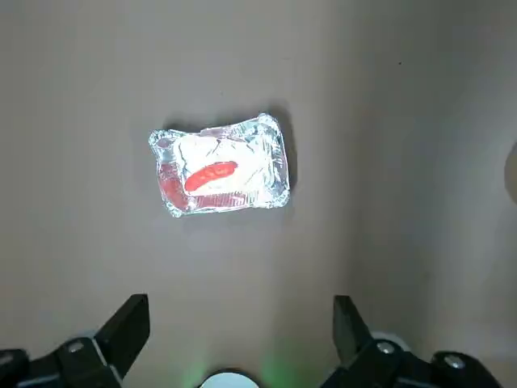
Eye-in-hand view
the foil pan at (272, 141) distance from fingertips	0.406 m.
